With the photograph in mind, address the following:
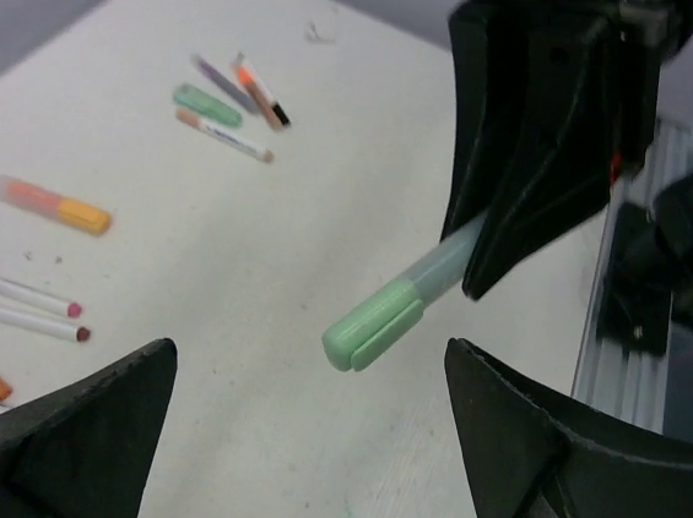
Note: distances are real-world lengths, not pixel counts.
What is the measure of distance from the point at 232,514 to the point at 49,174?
0.374m

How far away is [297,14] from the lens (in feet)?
2.227

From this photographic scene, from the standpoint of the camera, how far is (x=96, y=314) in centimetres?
41.9

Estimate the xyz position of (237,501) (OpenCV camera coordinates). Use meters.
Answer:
(-0.085, 0.189, 0.367)

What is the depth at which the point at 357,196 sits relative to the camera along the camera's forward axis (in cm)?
53.5

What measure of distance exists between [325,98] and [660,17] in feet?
1.576

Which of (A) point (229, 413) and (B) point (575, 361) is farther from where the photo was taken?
(B) point (575, 361)

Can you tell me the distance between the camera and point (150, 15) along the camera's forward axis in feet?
2.048

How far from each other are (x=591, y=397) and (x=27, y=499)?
49.2 centimetres

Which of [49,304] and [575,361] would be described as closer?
[49,304]

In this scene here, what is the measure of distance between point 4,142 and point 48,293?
7.44 inches

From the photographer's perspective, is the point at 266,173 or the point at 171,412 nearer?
the point at 171,412

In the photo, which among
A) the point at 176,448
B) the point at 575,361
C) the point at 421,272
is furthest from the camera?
the point at 575,361

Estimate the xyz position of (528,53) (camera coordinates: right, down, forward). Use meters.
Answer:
(0.072, -0.082, 0.191)

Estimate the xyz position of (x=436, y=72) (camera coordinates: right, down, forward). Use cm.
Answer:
(12.4, -25.9, 66.8)

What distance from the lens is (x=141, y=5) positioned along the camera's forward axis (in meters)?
0.631

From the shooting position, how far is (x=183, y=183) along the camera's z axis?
19.83 inches

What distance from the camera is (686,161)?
654mm

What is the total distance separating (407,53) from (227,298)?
446 mm

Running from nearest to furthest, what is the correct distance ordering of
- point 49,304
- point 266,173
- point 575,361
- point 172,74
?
1. point 49,304
2. point 575,361
3. point 266,173
4. point 172,74

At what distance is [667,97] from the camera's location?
0.672 m

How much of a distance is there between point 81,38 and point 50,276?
0.330 meters

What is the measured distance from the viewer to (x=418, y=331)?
466 mm
